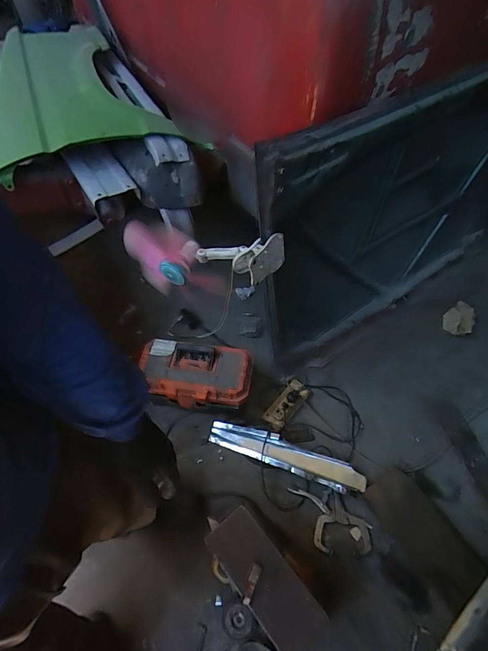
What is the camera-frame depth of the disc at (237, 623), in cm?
98.5
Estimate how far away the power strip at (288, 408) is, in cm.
130.5
